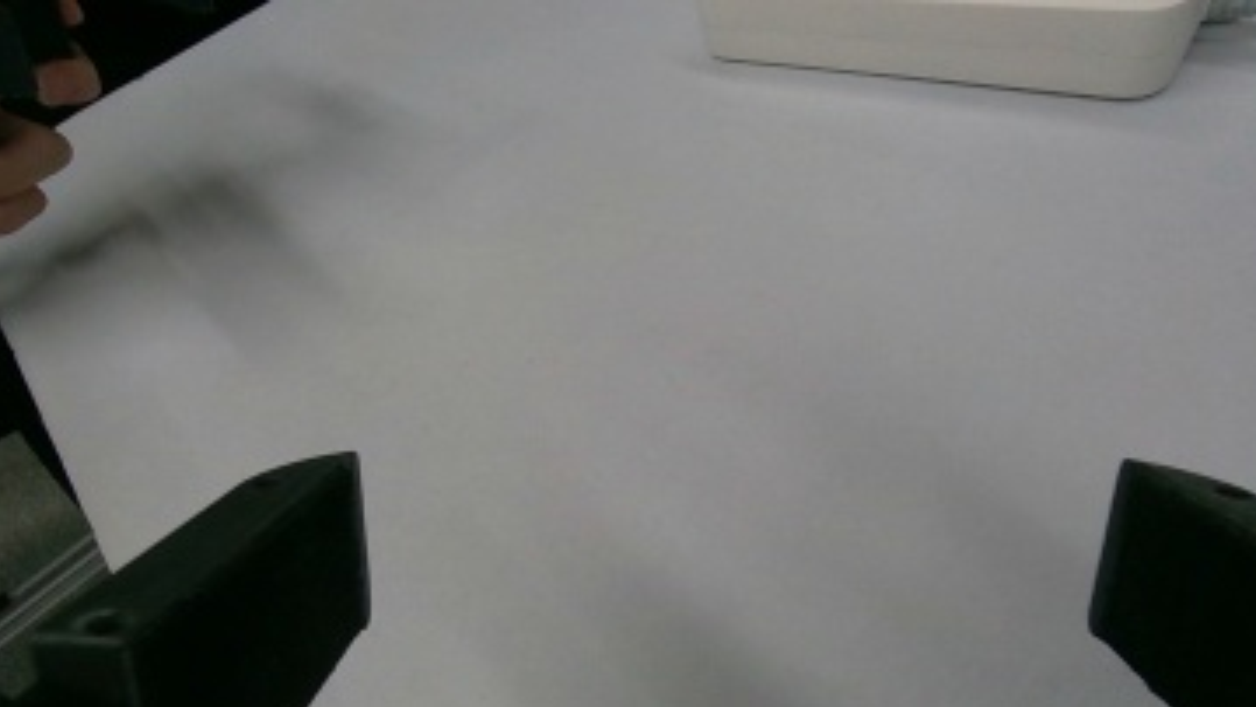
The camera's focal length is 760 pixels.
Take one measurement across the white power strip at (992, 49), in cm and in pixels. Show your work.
Real size ~ 15.8 cm
Opposite edges: (711, 49), (1184, 49)
Size in pixels = 1184 - 711 = 473 px
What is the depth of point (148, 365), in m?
0.29
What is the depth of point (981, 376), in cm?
18.4
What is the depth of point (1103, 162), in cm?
21.2
